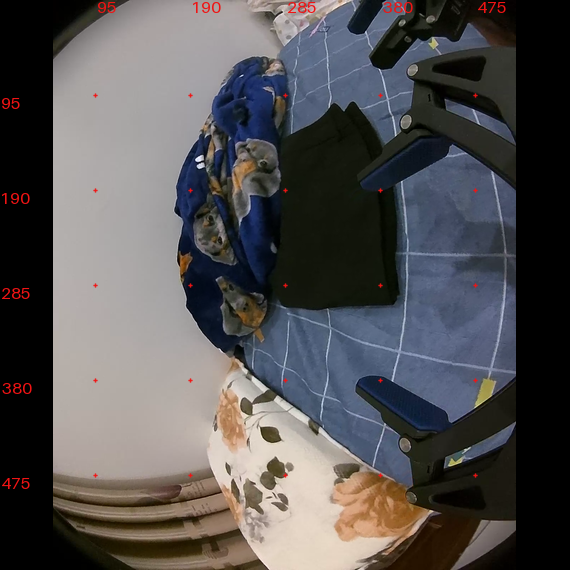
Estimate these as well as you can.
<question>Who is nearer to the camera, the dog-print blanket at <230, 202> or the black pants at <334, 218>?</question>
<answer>black pants</answer>
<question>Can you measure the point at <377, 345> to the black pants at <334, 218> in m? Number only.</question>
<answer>0.189</answer>
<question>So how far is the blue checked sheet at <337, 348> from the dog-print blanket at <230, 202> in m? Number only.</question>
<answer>0.350</answer>
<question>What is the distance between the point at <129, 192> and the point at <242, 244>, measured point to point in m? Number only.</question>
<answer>0.367</answer>
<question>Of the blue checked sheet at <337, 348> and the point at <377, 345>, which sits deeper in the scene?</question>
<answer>blue checked sheet at <337, 348></answer>
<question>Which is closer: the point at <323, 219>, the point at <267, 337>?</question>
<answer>point at <323, 219></answer>
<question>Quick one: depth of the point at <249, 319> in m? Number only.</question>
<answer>0.443</answer>
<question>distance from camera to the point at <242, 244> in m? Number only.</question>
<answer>0.411</answer>
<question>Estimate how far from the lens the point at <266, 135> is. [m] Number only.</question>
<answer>0.390</answer>
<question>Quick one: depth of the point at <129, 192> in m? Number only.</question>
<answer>0.415</answer>
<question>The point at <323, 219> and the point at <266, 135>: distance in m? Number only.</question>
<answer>0.255</answer>
